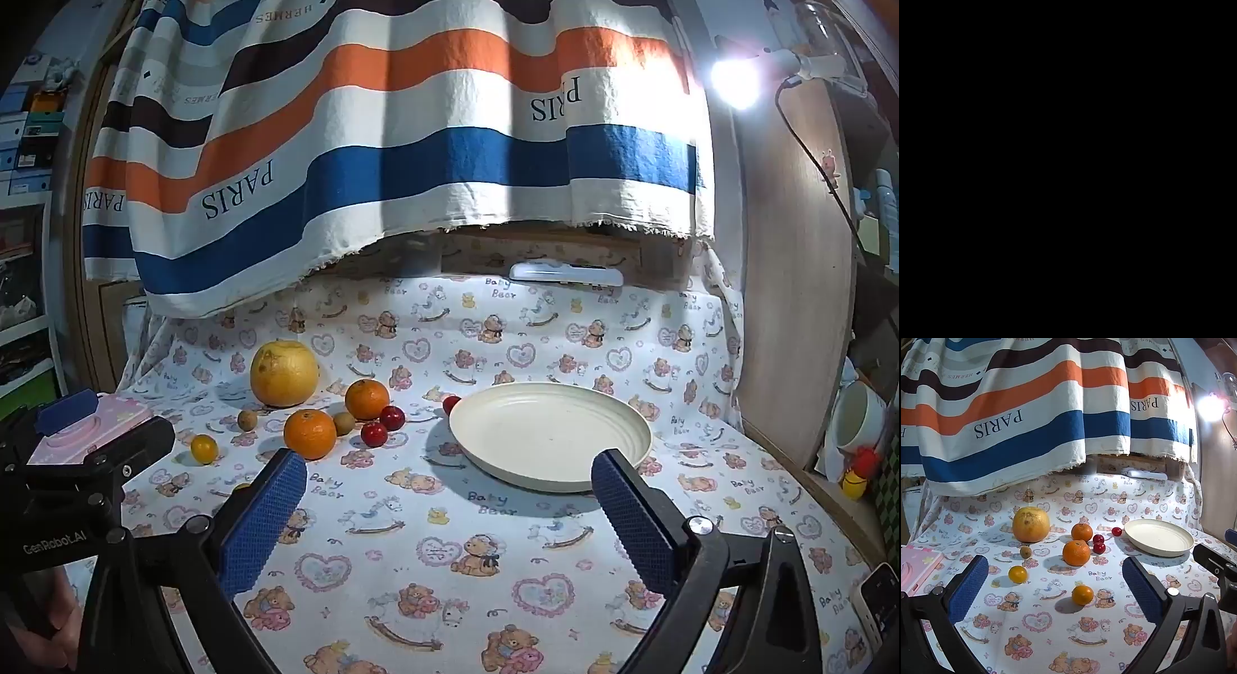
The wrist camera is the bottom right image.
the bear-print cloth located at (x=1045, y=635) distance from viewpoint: 13.3 cm.
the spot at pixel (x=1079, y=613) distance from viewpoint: 16.9 cm.
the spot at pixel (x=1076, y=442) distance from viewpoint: 29.5 cm.
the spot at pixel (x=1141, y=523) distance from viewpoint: 43.3 cm.
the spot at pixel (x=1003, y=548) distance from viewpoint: 31.6 cm.
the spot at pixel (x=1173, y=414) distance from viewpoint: 33.4 cm.
